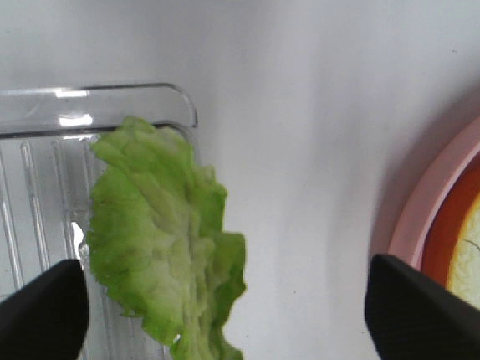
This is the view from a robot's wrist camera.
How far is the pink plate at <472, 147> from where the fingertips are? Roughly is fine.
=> 12 cm
